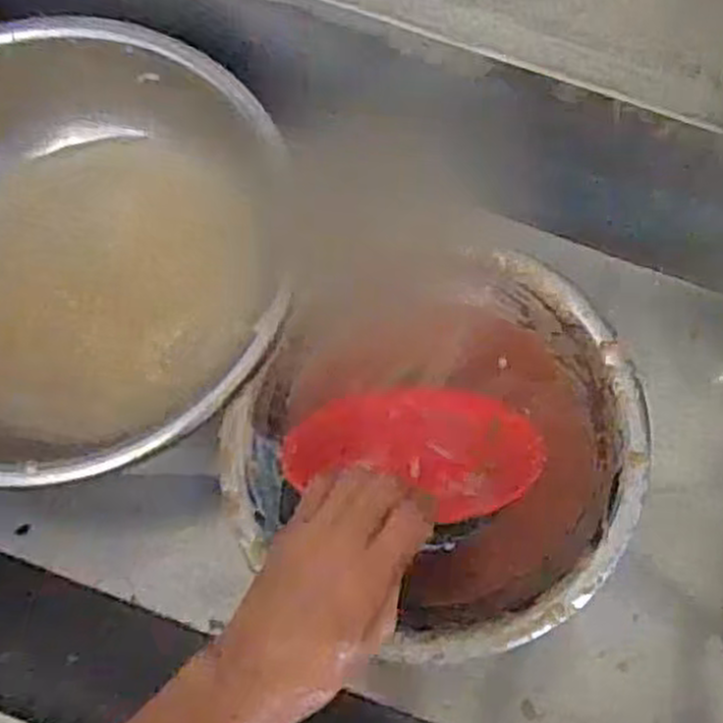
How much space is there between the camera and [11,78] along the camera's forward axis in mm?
626

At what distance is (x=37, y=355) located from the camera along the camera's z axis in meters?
0.657

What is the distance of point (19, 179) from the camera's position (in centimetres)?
65.0

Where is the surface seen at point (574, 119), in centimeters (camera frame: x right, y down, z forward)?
(15.9, -18.1, 55.4)

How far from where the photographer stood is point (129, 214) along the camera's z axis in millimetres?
656

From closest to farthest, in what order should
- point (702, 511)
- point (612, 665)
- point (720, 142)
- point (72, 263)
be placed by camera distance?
1. point (720, 142)
2. point (612, 665)
3. point (72, 263)
4. point (702, 511)

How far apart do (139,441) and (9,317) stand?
182mm

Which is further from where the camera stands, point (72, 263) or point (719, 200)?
point (72, 263)

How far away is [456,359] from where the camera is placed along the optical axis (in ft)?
2.004

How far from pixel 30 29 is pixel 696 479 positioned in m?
0.743

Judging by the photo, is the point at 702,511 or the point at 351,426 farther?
the point at 702,511

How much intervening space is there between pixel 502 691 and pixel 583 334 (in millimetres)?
278

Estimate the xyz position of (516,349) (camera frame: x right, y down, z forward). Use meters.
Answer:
(0.126, -0.012, 0.614)

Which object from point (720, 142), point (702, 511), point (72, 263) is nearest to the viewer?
point (720, 142)

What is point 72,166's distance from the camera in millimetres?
650

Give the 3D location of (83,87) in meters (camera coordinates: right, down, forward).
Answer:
(-0.213, -0.217, 0.632)

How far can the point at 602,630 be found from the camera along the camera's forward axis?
1.989 ft

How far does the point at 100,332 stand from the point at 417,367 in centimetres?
25.8

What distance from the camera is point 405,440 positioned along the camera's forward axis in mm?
598

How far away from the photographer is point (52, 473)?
0.545m

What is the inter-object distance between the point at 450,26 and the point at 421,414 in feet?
0.945

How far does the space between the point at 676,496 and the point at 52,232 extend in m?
0.651

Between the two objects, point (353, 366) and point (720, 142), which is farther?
point (353, 366)
